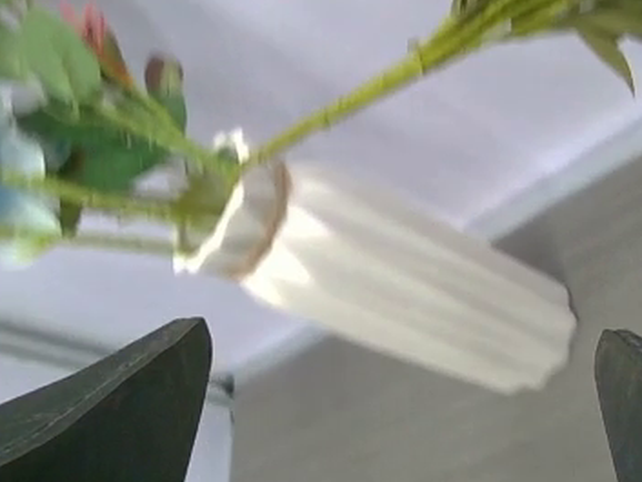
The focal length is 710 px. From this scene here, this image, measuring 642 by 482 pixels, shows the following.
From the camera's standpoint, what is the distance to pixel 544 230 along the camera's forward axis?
1.586 feet

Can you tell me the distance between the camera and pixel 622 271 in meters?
0.417

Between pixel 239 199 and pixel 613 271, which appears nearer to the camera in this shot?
pixel 239 199

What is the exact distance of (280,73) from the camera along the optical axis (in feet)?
1.440

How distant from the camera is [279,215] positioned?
32.8 centimetres

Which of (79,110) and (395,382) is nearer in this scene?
(79,110)

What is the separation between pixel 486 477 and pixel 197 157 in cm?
27.2

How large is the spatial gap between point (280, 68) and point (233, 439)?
42.4 centimetres

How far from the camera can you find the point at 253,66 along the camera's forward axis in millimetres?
434

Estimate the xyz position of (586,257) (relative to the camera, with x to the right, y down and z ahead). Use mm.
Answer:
(172, 10, 444)

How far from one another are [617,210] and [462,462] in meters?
0.196

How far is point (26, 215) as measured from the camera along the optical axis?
31.4 cm

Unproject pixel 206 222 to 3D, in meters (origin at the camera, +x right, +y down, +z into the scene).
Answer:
(-0.053, -0.008, 0.346)

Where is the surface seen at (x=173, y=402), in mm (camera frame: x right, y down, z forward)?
(-26, 30, 133)

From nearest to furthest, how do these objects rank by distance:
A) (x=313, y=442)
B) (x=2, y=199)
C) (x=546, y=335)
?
(x=2, y=199) → (x=546, y=335) → (x=313, y=442)

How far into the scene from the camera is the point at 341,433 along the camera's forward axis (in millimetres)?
585

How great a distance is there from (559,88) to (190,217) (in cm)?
24.4

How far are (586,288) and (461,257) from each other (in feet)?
0.367

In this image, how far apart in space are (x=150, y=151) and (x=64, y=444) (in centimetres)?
25.8

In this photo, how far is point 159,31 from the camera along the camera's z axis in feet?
1.370

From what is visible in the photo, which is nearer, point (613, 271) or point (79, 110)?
point (79, 110)

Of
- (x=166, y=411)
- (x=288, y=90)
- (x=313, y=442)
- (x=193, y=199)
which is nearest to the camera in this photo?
(x=166, y=411)

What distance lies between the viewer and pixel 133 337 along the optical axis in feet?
2.404
